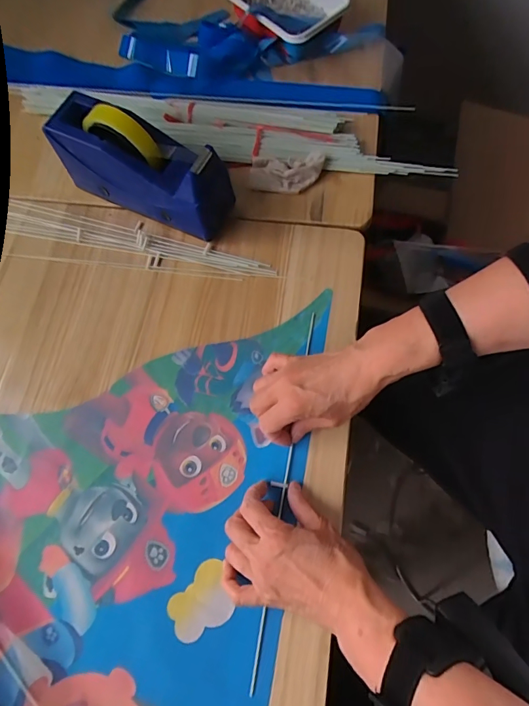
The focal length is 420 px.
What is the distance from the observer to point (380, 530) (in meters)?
0.863

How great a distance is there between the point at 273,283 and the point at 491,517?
345 mm

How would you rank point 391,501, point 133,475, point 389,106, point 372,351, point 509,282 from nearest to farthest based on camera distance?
point 509,282 → point 372,351 → point 133,475 → point 389,106 → point 391,501

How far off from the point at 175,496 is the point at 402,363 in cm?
25.4

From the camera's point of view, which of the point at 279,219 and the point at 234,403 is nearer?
the point at 234,403

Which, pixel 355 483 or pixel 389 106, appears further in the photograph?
pixel 355 483

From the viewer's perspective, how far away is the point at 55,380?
466mm

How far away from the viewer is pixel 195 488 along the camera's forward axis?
42.2 cm

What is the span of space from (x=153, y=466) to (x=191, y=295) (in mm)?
199

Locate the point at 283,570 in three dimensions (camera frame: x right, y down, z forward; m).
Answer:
(0.015, 0.172, 0.335)

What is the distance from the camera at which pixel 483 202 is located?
1.143 meters

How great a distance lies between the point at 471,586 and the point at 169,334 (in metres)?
0.779

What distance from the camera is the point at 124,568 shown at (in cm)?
40.0

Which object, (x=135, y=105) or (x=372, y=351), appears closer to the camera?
(x=372, y=351)

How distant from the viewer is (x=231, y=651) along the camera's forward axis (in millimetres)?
372

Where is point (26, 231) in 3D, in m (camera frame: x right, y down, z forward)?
(-0.302, -0.154, 0.536)

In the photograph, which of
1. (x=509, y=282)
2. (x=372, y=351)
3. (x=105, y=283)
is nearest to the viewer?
(x=509, y=282)

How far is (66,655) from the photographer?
378 mm

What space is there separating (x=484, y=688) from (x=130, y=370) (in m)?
0.398

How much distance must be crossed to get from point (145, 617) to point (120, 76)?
0.690 metres

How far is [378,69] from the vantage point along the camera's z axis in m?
0.654

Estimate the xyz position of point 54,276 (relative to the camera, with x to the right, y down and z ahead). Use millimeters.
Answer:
(-252, -92, 506)

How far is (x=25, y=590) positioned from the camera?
39.7 centimetres
